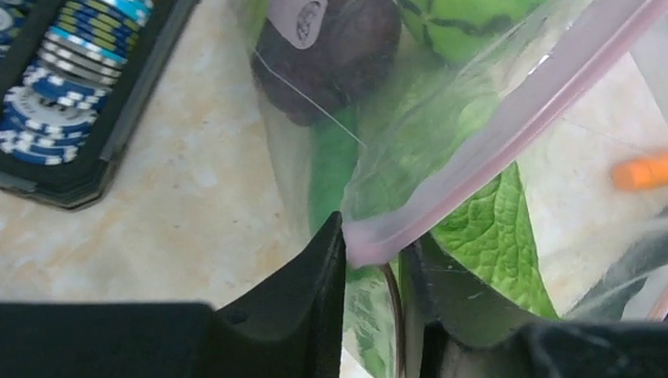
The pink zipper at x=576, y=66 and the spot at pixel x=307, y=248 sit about 2.6 inches from each other.
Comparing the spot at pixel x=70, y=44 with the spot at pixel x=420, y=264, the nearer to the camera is the spot at pixel x=420, y=264.
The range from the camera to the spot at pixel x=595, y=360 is 1.2 inches.
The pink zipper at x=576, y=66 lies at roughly 3.7 inches from the camera.
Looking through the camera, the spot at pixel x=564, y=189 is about 17.2 inches away.
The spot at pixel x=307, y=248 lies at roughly 4.5 inches from the camera.
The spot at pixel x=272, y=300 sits 3.4 inches from the camera.
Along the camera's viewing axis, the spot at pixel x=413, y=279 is 3.8 inches out.
